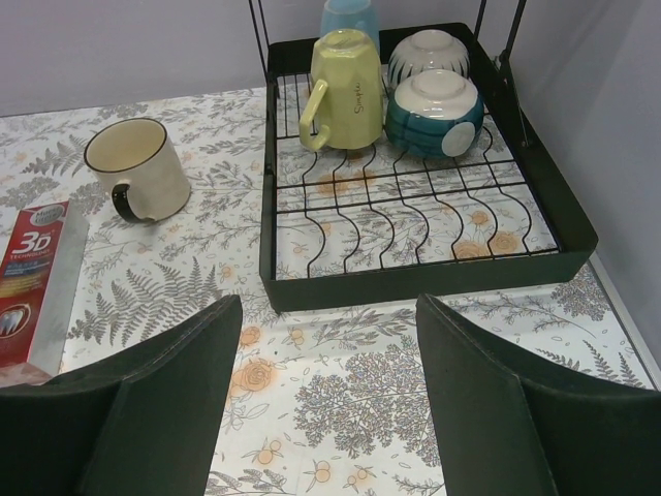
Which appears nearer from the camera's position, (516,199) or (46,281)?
(46,281)

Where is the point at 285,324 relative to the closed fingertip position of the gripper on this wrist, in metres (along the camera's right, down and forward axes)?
(-0.042, 0.050, 0.237)

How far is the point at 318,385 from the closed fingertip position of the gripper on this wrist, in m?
0.223

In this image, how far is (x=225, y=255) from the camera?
0.441 meters

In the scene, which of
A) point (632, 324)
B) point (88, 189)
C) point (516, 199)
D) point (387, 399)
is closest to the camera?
point (387, 399)

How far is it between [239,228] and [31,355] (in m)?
0.225

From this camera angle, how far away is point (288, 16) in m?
0.566

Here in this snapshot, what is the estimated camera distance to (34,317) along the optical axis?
0.366m

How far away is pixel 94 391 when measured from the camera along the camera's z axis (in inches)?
2.42

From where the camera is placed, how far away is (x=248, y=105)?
1.991 ft

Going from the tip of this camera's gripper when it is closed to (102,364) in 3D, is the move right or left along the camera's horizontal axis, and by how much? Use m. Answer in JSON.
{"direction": "left", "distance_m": 0.046}

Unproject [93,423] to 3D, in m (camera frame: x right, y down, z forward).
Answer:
(-0.034, 0.025, 0.058)

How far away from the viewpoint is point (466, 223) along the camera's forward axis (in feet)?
1.425

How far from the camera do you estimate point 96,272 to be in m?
0.441

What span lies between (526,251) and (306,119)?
26.5 cm

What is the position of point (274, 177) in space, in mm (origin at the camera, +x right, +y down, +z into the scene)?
(-62, -83, 447)

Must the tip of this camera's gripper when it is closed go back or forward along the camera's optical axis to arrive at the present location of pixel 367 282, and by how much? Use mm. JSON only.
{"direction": "forward", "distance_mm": 187}

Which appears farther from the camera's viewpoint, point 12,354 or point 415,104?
point 415,104

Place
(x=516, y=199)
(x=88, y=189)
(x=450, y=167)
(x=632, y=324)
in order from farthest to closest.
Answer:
(x=88, y=189) > (x=450, y=167) > (x=516, y=199) > (x=632, y=324)

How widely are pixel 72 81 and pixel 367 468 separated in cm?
68.7

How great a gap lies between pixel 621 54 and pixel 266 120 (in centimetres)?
36.5

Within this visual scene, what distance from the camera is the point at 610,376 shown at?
33.4 centimetres

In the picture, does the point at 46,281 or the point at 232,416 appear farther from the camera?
the point at 46,281

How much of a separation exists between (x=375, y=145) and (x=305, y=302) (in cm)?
25.0

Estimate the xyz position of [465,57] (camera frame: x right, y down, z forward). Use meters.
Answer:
(0.174, -0.252, 0.521)

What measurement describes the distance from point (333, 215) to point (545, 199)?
224mm

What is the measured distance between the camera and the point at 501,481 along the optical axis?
75 millimetres
